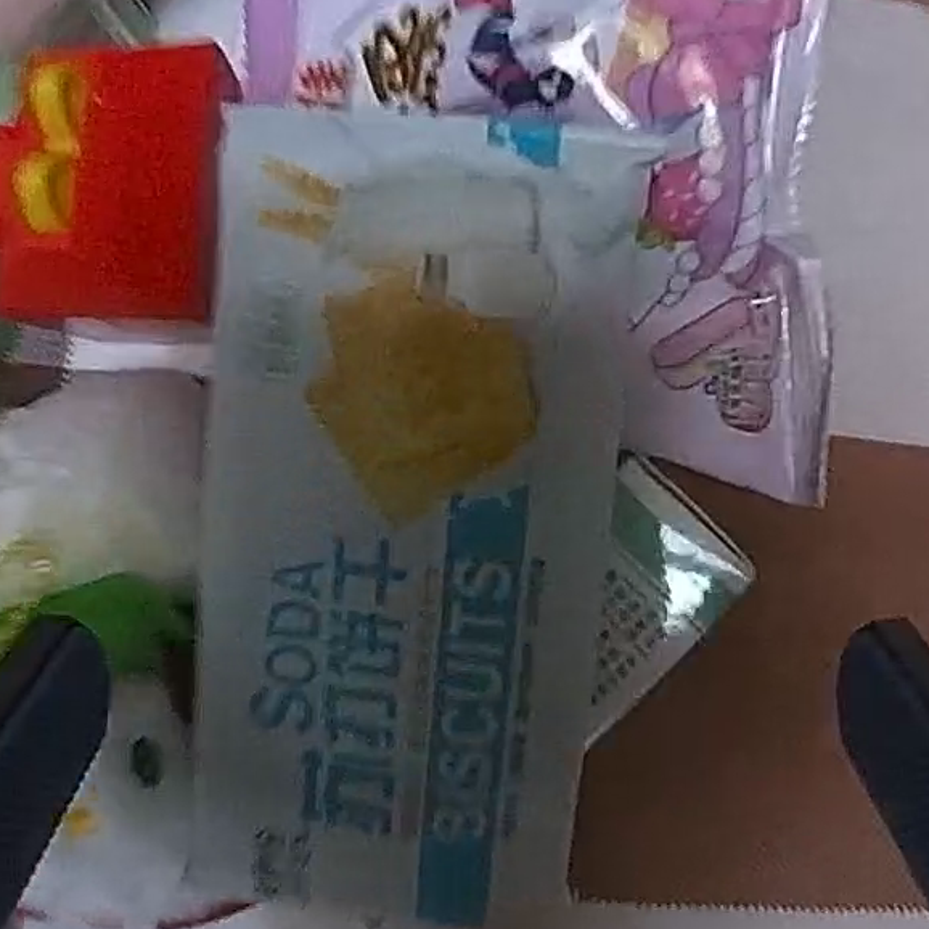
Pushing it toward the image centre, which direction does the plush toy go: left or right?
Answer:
right
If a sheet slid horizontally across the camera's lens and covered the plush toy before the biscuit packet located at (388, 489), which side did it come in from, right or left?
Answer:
left
